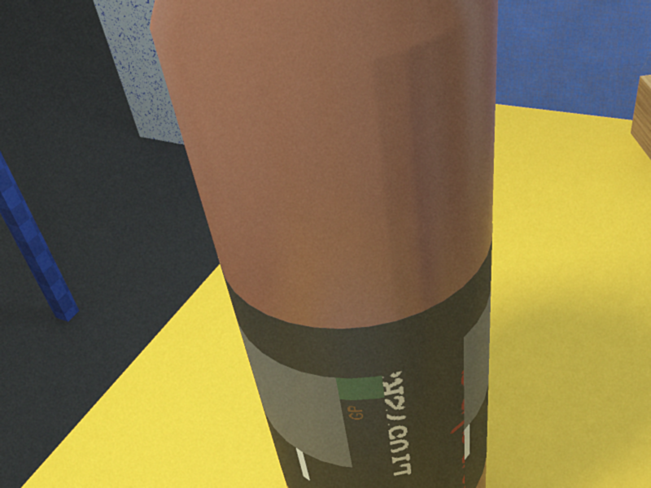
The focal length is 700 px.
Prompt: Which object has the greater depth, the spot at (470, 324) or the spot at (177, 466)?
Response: The spot at (177, 466), it's more distant.

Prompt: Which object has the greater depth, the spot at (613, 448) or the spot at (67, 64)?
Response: The spot at (67, 64), it's more distant.

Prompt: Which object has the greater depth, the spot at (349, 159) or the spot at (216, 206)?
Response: The spot at (216, 206), it's more distant.

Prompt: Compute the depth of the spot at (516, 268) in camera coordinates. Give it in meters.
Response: That's 0.427 m.

